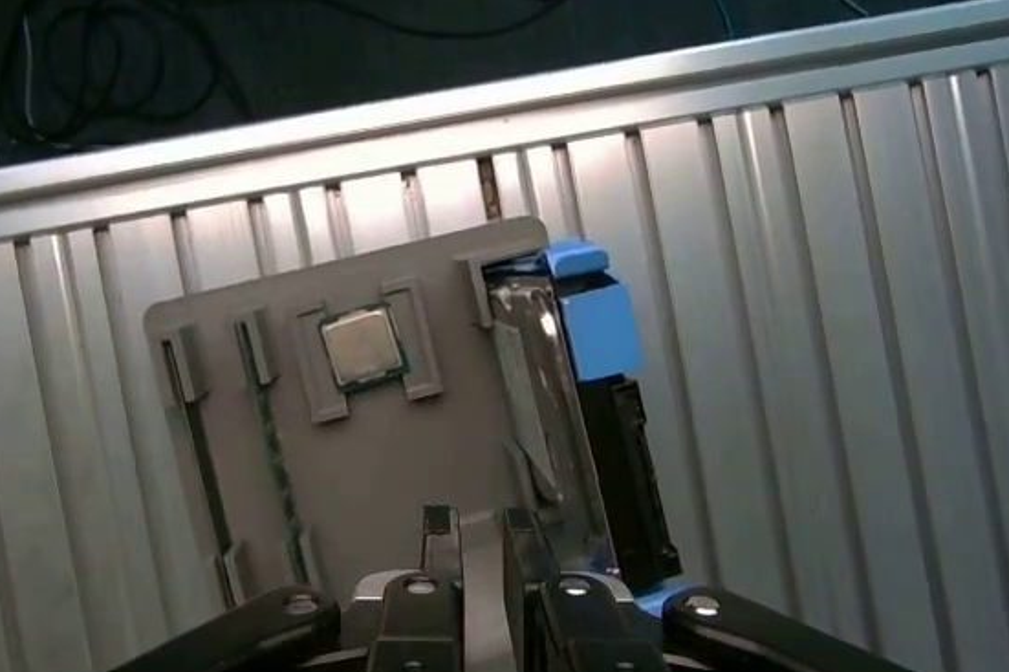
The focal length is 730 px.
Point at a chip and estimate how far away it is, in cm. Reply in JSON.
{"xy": [359, 348], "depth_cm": 35.4}
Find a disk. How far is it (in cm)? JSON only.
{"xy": [575, 352], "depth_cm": 21.6}
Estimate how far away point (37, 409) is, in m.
0.36
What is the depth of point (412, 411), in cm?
36.5
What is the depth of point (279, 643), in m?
0.10
